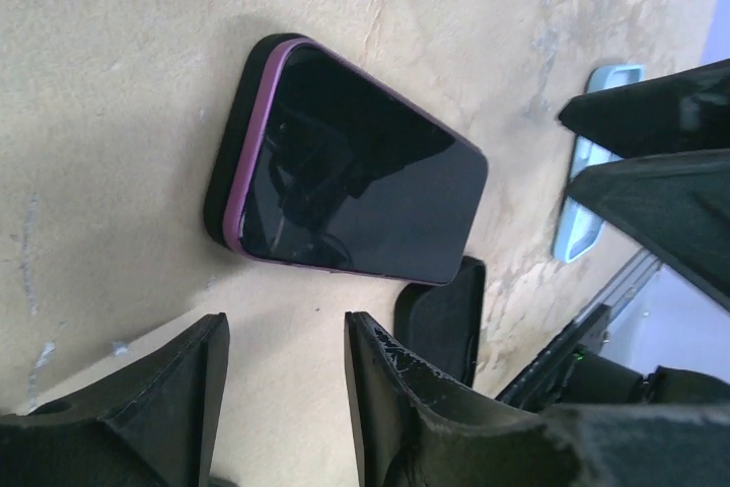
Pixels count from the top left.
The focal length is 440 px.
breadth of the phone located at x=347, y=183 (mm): 71
